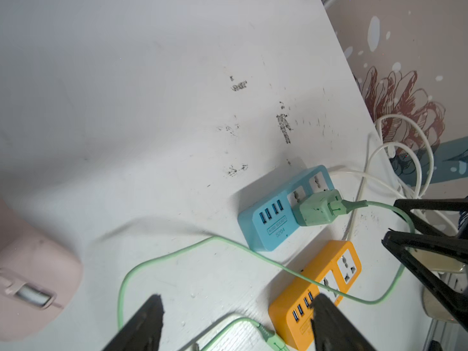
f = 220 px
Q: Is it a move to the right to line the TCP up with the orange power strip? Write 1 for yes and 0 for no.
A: 1
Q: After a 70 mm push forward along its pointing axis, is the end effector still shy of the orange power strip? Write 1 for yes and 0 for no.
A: 1
